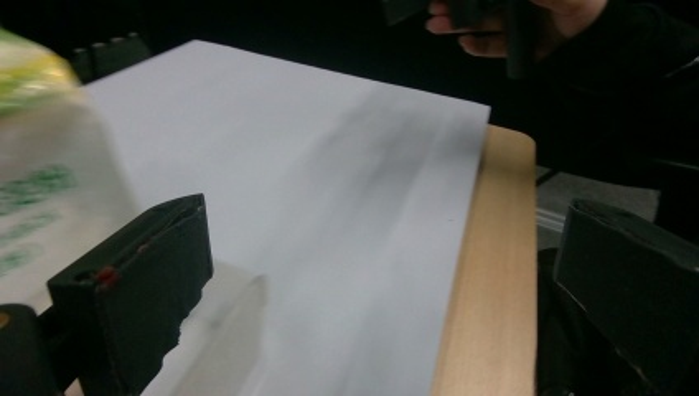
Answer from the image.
Does the packet at (32, 149) appear deeper in the image than point (449, 146)? Yes or no?
no
Work out how far point (640, 228) is from the camera's viewpoint.
7cm
how far point (215, 372) from point (640, 228)
16cm
Determine whether point (215, 165) is positioned at a distance of less than 50cm from the camera. Yes or no?
yes
the depth at point (46, 164)?
14cm
Work out how far point (521, 297) is from the camera's viewpoint.
29cm
Camera distance of point (0, 220)?
13cm
